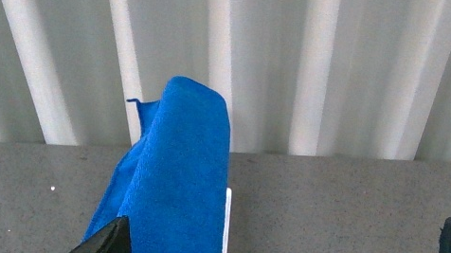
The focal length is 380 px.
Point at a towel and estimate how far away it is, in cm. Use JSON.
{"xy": [172, 206], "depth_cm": 30.9}
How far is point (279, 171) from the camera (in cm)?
63.7
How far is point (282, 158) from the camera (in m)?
0.675
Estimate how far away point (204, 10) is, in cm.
57.4
